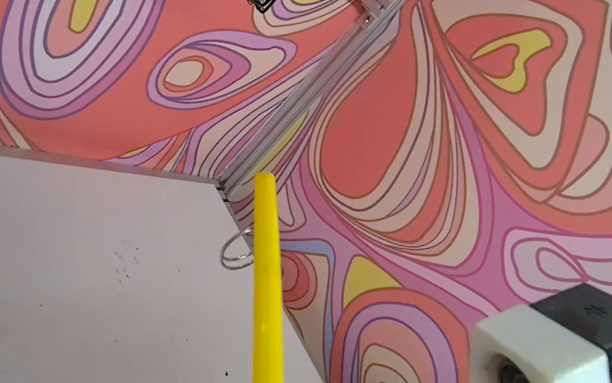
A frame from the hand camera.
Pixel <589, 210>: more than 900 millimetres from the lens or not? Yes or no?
No
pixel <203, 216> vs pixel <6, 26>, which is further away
pixel <203, 216>
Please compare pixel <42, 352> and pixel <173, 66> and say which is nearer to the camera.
pixel <42, 352>
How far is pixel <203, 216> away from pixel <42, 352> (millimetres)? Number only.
407
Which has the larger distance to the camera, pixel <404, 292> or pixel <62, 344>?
pixel <404, 292>
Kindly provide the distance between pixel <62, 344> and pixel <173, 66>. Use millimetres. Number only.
408
